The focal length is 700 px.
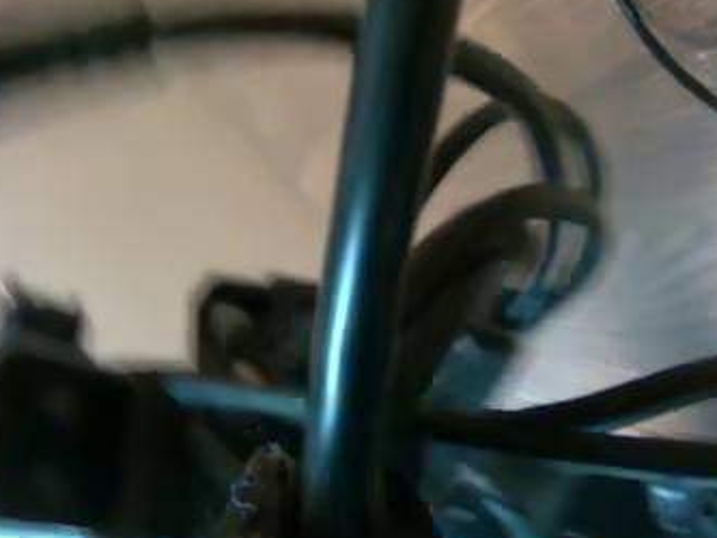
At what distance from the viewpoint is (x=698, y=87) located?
28.4 cm

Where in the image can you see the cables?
(386,171)

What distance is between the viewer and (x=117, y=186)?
3.006ft

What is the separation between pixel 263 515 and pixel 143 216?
2.949 ft

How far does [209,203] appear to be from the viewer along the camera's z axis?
37.34 inches

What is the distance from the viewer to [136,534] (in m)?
0.174

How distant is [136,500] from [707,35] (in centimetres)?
25.5

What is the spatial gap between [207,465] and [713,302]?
306mm

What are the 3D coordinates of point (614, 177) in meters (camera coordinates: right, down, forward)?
(0.137, -0.049, 0.371)

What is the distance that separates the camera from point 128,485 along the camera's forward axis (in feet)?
0.568

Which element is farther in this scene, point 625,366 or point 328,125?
point 328,125

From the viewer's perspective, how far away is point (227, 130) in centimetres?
96.6

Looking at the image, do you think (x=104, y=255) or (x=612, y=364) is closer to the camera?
(x=612, y=364)

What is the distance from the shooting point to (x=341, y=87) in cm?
55.9

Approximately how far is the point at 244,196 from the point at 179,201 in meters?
0.087

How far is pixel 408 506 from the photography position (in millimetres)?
77

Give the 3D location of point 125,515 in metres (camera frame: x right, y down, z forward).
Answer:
(-0.056, 0.059, 0.171)

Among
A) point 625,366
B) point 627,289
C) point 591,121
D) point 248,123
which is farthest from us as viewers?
point 248,123
